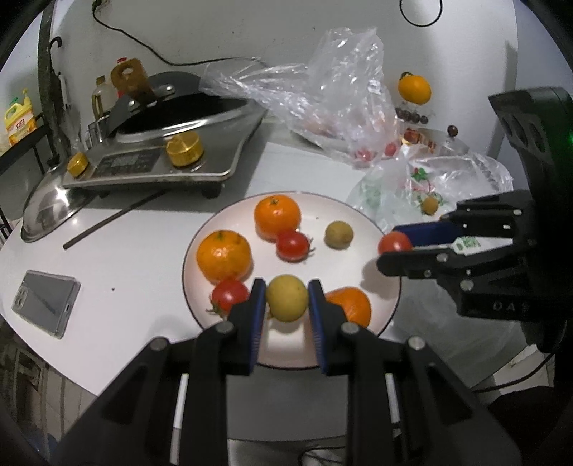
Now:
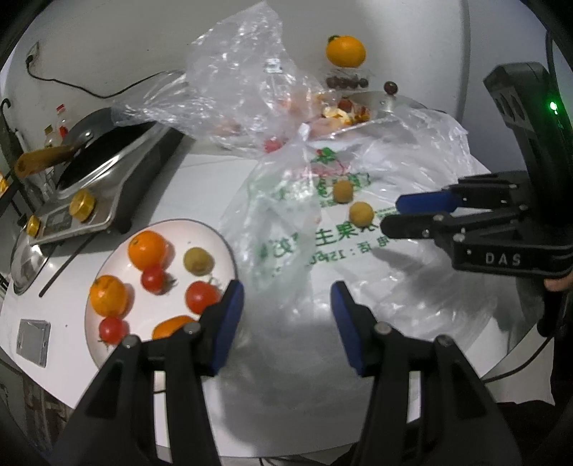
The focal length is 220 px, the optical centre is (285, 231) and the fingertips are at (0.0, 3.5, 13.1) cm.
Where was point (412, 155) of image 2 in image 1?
[474, 188]
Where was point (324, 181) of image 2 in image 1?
[420, 195]
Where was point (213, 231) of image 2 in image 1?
[355, 211]
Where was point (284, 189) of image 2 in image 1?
[391, 194]
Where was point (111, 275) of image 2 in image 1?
[234, 231]
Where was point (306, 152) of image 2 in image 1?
[408, 168]
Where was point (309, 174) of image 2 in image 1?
[409, 187]
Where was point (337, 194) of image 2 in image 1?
[425, 207]
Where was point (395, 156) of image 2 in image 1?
[464, 187]
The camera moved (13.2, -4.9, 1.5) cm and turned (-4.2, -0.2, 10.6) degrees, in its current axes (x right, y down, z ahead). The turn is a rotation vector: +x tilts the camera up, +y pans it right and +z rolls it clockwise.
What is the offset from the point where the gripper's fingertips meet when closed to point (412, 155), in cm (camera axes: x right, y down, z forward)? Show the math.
Same point in image 1: (474, 188)
Lens distortion: too large to triangulate
Depth by eye ~ 22.8 cm
Right of the camera ~ 15.8 cm
Down from the camera ~ -9.5 cm
From the fingertips = (right, down, depth) - fingertips = (15.8, -9.5, 22.8) - (0.0, 3.5, 13.1) = (15.8, -13.0, 9.7) cm
Between the fingers? no
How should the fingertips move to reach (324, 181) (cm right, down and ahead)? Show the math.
Same point in image 1: (420, 195)
Lens distortion: too large to triangulate
Depth by eye ~ 26.8 cm
Right of the camera ~ 4.9 cm
Down from the camera ~ -6.2 cm
From the fingertips = (right, down, depth) - fingertips = (4.9, -6.2, 26.8) - (0.0, 3.5, 13.1) = (4.9, -9.7, 13.7) cm
Between the fingers? no
